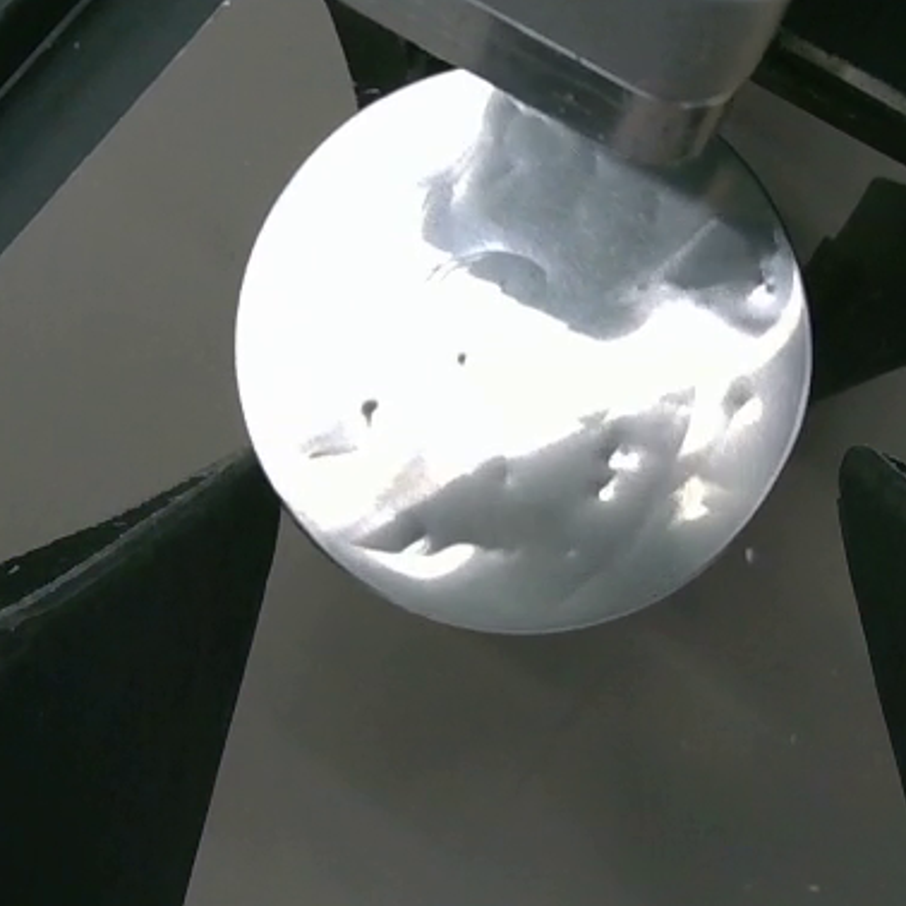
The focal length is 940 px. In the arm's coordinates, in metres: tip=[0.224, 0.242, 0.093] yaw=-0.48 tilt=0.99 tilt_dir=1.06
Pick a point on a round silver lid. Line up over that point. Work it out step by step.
Round silver lid: pixel (523, 346)
Where the gripper would land: (556, 482)
Gap right in the picture: about -0.006 m
Gap up in the picture: about 0.020 m
Picture right, in the arm's axes = (cos(yaw), sin(yaw)) = (cos(-0.48), sin(-0.48)) = (0.887, -0.462)
Picture up, in the arm's axes = (-sin(yaw), cos(yaw)) = (0.462, 0.887)
Move = gap right * picture right + gap up * picture up = -0.006 * (0.887, -0.462) + 0.020 * (0.462, 0.887) = (0.004, 0.021) m
Target = tip + move = (0.224, 0.242) + (0.004, 0.021) = (0.228, 0.263) m
Distance to move = sqrt(0.004^2 + 0.021^2) = 0.021 m
Lined up before moving (within 0.02 m)? 0.021 >= 0.02, so no
